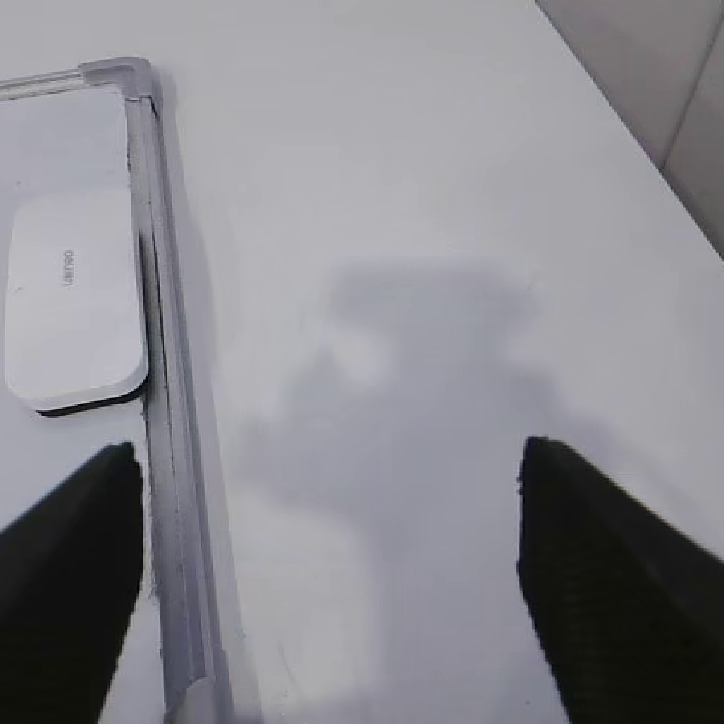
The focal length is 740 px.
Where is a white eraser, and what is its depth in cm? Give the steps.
Location: (76, 346)
Edges: (5, 307), (140, 295)
Span in pixels = √((140 - 5)² + (307 - 295)²) = 136 px
True span ≈ 6.2 cm
Depth = focal length × true span / span in pixels = 740 × 6.2 / 136 = 33.7 cm
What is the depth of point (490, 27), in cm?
53.1
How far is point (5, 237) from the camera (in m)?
0.417
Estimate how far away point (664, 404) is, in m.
0.343
